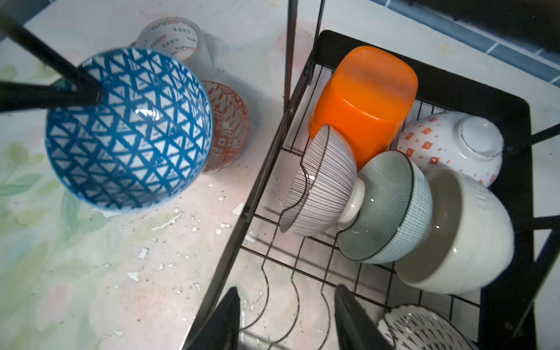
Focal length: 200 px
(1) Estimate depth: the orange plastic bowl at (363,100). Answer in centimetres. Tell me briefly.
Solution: 19.6 cm.
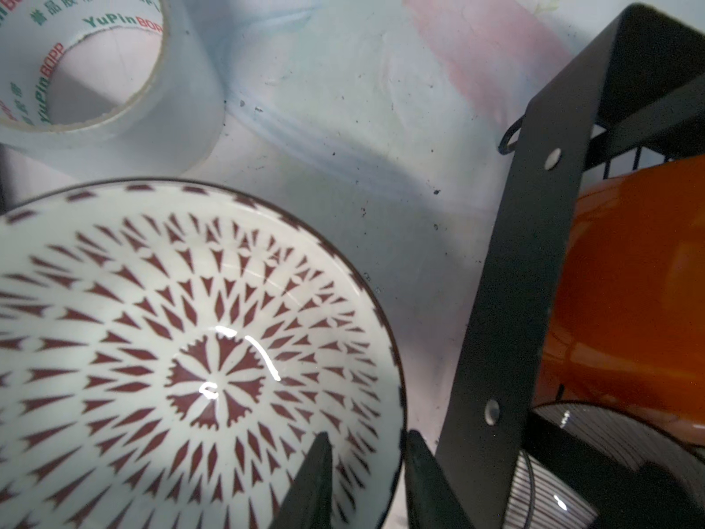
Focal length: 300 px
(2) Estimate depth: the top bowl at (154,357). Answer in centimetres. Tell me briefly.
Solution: 11.4 cm.
